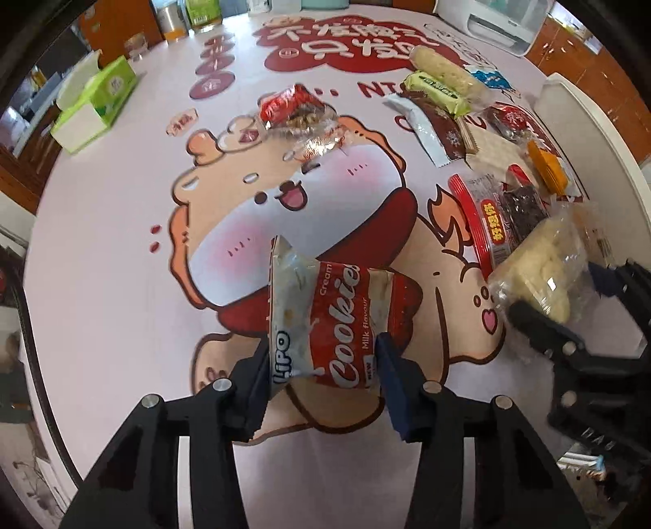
- the point at (303, 177) camera distance (inches): 6
- depth at the cookie packet at (334, 322) (inches): 4
- real distance the point at (469, 96) to the point at (389, 254) (inches): 8
- the point at (440, 151) depth (from camera) (inches): 6
- direct distance the cookie packet at (334, 322)–the point at (207, 212) (inches): 4
